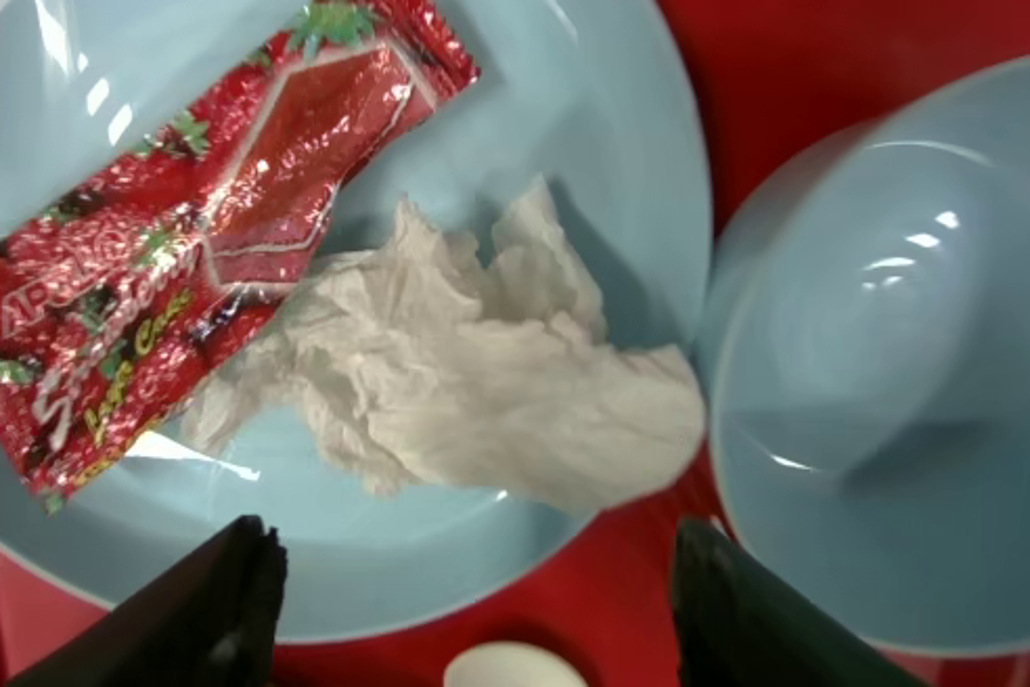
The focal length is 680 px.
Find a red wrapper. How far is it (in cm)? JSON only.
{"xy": [86, 321], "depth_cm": 14.7}
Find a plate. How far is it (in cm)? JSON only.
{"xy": [11, 49], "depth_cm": 14.2}
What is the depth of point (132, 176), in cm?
14.1
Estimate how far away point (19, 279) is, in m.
0.15
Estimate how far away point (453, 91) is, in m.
0.14
